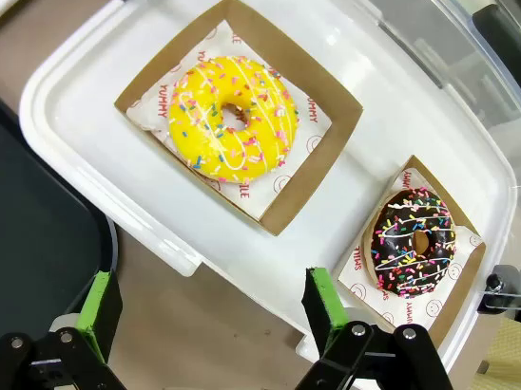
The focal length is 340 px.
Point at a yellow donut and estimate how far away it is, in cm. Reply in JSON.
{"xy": [228, 155], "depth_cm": 22.5}
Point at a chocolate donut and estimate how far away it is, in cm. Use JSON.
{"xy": [414, 216], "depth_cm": 24.7}
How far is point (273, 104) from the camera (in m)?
0.24
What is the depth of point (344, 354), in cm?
8.7
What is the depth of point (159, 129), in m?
0.24
